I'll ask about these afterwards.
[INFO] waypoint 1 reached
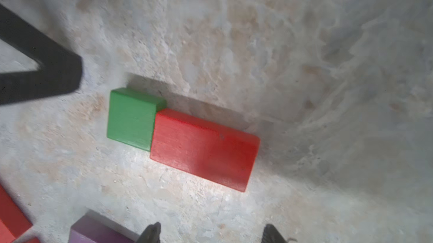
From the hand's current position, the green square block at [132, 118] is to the left.
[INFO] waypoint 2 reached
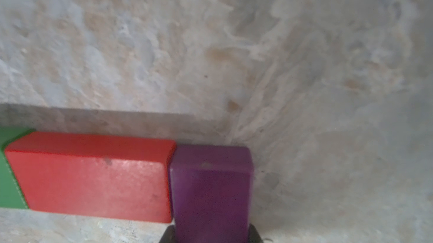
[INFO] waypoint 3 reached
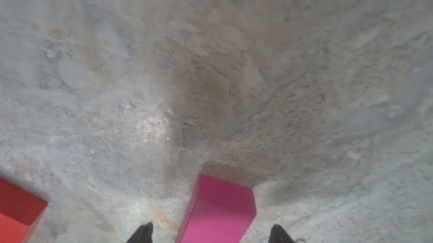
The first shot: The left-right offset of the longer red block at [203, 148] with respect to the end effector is 4mm to the left.
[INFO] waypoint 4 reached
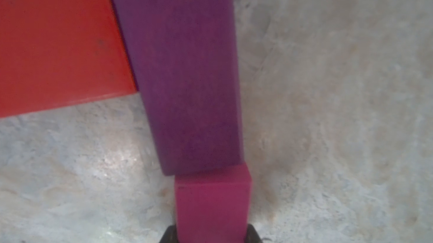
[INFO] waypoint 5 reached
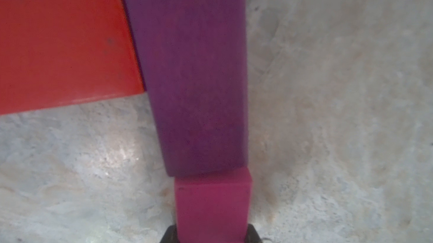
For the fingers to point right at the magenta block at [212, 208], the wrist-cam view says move up.
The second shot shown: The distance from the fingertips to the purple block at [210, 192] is 35mm.
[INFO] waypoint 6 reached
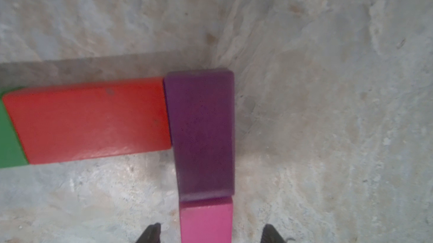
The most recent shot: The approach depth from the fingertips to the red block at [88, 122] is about 10mm.
